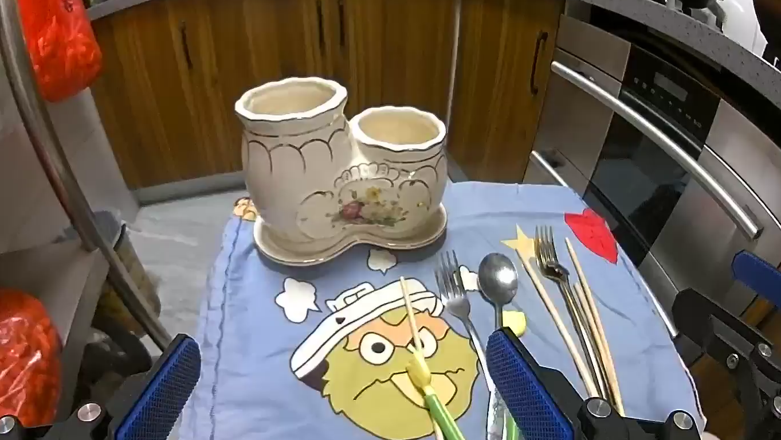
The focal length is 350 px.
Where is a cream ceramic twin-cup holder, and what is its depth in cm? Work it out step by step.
Pixel: (344, 167)
Edges: (244, 179), (444, 152)
Size in the image = √((444 - 244)² + (179 - 152)²) = 202 px
Real size ≈ 16.2 cm
Depth = focal length × real size / size in the image = 350 × 16.2 / 202 = 28.1 cm
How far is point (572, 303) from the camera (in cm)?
27.8
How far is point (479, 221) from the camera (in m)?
0.360
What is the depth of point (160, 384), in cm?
8.1
